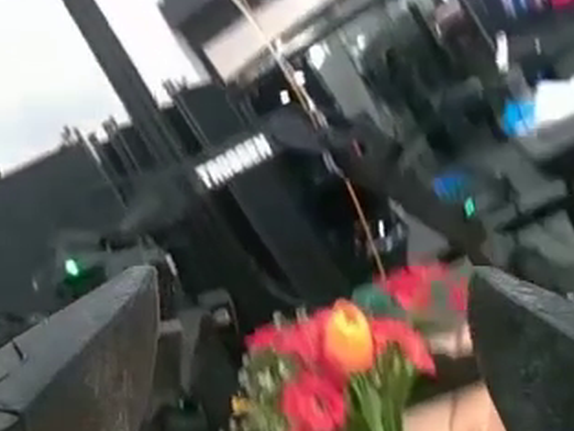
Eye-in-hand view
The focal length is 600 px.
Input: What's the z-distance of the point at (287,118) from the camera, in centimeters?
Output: Roughly 73.2 cm.
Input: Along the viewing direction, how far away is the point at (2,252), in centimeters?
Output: Roughly 235.7 cm.
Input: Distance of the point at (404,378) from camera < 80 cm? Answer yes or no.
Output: Yes.
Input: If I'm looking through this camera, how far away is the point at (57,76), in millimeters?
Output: Roughly 3302 mm.
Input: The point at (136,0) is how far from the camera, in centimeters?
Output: Roughly 333.0 cm.
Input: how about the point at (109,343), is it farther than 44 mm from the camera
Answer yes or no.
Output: Yes.
